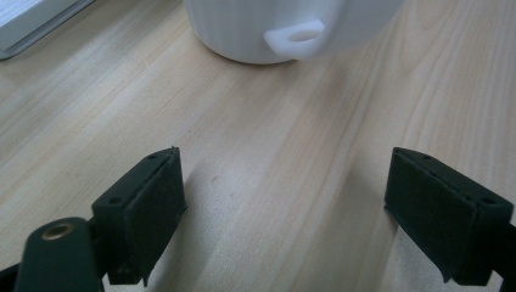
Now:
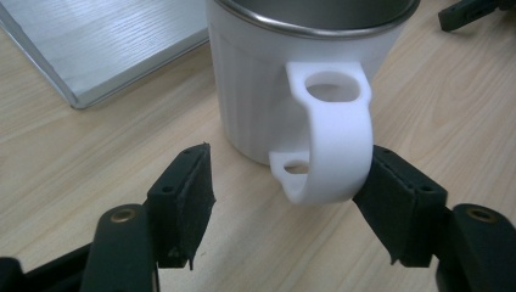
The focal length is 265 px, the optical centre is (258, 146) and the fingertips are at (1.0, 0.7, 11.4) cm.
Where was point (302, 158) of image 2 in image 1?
[310, 28]
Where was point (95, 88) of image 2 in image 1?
[8, 25]
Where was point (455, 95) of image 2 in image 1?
out of view
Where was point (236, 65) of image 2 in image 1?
out of view
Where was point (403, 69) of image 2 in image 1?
out of view
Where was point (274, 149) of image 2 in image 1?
[271, 27]
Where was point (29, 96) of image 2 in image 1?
out of view
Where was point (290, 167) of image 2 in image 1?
[296, 37]
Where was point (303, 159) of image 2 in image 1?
[312, 28]
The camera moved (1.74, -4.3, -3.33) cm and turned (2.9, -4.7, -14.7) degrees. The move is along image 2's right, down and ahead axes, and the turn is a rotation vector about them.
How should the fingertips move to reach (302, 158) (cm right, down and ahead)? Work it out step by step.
In image 1: (310, 28)
Lens distortion: small
With the camera's turn undone = (310, 28) rotated by (-2.9, 4.7, 14.7) degrees = (358, 61)
Disparity in y = 61 - 158 = -97 px
Pixels from centre = 61 - 146 = -85 px
Depth = (focal length · move down - pixels from centre · move ahead) / disparity = (265 · (-4.3) - (-85) · (-3.33)) / (-97) = (-1139.5 - 283.05) / (-97) = -1422.55 / (-97) = 14.7 cm
Right of the camera = (x - centre x) · depth / focal length = (302 - 258) · 14.7 / 265 = 2.4 cm
Down from the camera = (y - centre y) · depth / focal length = (158 - 146) · 14.7 / 265 = 0.7 cm
From the fingertips = (right, down, depth) - fingertips = (2.4, 0.7, 14.7) - (1.0, 0.7, 11.4) = (1.4, 0.0, 3.3) cm
If I closed now, would that point be between the fingertips? no
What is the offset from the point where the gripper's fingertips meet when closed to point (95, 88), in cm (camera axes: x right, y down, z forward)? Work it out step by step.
In image 1: (8, 25)
Lens distortion: small
With the camera's turn undone = (8, 25) rotated by (-2.9, 4.7, 14.7) degrees = (84, -3)
Disparity in y = -3 - 88 = -91 px
Pixels from centre = -3 - 146 = -149 px
Depth = (focal length · move down - pixels from centre · move ahead) / disparity = (265 · (-4.3) - (-149) · (-3.33)) / (-91) = (-1139.5 - 496.17) / (-91) = -1635.67 / (-91) = 18.0 cm
Right of the camera = (x - centre x) · depth / focal length = (95 - 258) · 18.0 / 265 = -11.1 cm
Down from the camera = (y - centre y) · depth / focal length = (88 - 146) · 18.0 / 265 = -3.9 cm
From the fingertips = (right, down, depth) - fingertips = (-11.1, -3.9, 18.0) - (1.0, 0.7, 11.4) = (-12.1, -4.6, 6.6) cm
If I closed now, would that point be between the fingertips? no
